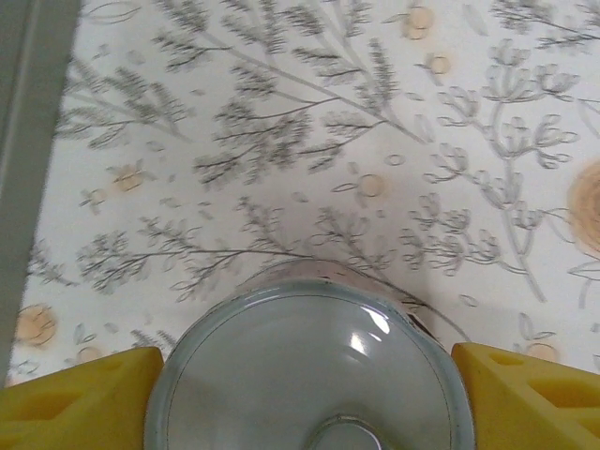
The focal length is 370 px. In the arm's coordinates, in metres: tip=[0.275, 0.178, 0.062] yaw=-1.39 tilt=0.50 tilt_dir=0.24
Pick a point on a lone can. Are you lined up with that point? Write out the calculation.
Lone can: at (309, 375)
Where the gripper would land: (307, 364)
Offset right in the image ~ 0.000 m
Offset up in the image ~ 0.002 m
Image right, in the arm's axes = (cos(yaw), sin(yaw)) = (cos(-1.39), sin(-1.39)) = (0.180, -0.984)
Image up, in the arm's axes = (-sin(yaw), cos(yaw)) = (0.984, 0.180)
Move = offset right * image right + offset up * image up = 0.000 * (0.180, -0.984) + 0.002 * (0.984, 0.180) = (0.002, 0.000) m
Target = tip + move = (0.275, 0.178) + (0.002, 0.000) = (0.277, 0.178) m
Length of the move = sqrt(0.002**2 + 0.000**2) = 0.002 m
Lined up (within 0.02 m)? 0.002 < 0.02, so yes
